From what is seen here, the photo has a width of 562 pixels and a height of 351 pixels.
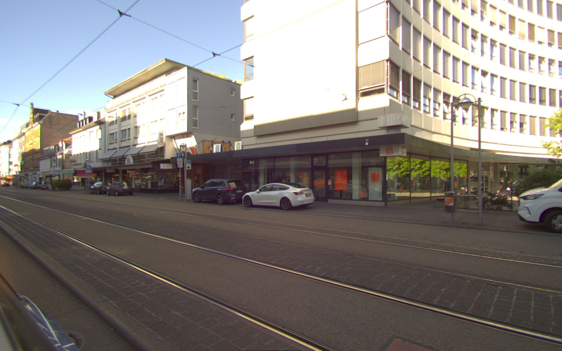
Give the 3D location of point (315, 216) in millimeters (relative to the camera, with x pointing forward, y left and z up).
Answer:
(12247, -1645, -1734)

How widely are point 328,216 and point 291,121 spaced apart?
962 centimetres

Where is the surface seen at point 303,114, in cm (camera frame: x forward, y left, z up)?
(1961, -177, 394)

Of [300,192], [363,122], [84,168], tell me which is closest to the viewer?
[300,192]

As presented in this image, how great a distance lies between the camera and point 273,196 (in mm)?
15917

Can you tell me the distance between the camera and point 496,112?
2804 cm

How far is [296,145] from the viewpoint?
59.0 ft

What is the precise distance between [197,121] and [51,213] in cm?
1948

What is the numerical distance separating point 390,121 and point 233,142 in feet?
72.9

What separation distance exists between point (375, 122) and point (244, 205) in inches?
356

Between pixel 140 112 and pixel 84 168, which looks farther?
pixel 84 168

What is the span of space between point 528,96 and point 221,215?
1376 inches

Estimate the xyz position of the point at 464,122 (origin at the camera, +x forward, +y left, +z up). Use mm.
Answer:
(24823, -15947, 4283)

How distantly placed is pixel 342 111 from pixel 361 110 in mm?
1100

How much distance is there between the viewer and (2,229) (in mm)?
8469

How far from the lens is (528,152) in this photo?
30.3 meters

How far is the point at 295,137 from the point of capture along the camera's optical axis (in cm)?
2042

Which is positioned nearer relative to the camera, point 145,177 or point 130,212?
point 130,212

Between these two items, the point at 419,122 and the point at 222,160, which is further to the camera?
the point at 222,160

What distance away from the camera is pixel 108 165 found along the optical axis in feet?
139

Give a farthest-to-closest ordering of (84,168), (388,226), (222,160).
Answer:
(84,168), (222,160), (388,226)

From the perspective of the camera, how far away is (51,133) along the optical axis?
78.1m

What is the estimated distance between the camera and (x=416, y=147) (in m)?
16.6
